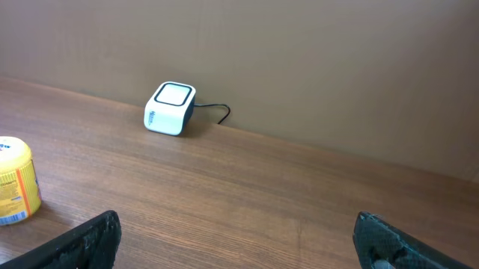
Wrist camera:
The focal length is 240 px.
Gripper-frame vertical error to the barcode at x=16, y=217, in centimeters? down 13.3
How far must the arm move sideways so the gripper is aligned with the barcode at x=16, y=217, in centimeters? left 25.6
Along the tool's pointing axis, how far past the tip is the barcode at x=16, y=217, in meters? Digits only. 0.139
